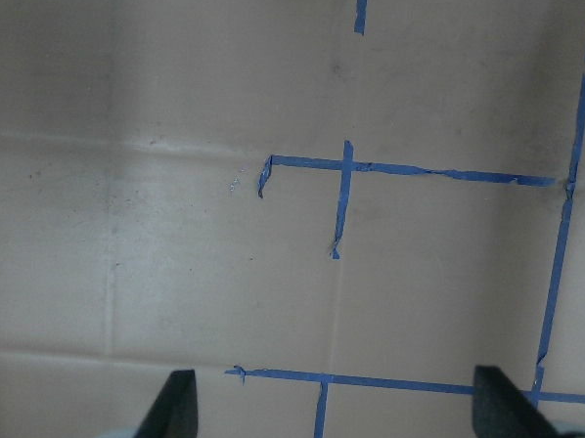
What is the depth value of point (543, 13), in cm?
45.4cm.
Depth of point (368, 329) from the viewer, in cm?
50.9cm.
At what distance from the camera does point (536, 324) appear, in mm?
503mm.
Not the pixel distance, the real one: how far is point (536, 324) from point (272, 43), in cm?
41.9cm.
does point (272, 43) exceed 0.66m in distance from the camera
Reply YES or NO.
NO.
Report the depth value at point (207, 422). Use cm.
53.2cm.
